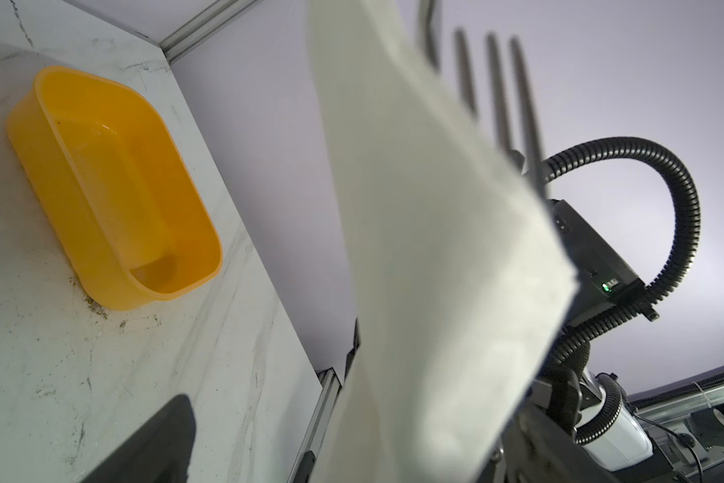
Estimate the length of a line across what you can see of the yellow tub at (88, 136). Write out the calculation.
Physical size ~ 16.6 cm
Opposite edges: (46, 214), (176, 150)
Size in the image = sqrt((176 - 46)**2 + (214 - 150)**2) = 145 px
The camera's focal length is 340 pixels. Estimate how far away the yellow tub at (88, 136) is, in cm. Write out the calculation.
Distance from the camera = focal length * physical size / size in the image = 340 * 16.6 / 145 = 38.9 cm
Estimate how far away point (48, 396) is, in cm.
27.9
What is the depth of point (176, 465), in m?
0.08
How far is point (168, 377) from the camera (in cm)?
38.8
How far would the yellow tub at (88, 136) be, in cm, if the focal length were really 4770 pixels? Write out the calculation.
Distance from the camera = focal length * physical size / size in the image = 4770 * 16.6 / 145 = 546.1 cm
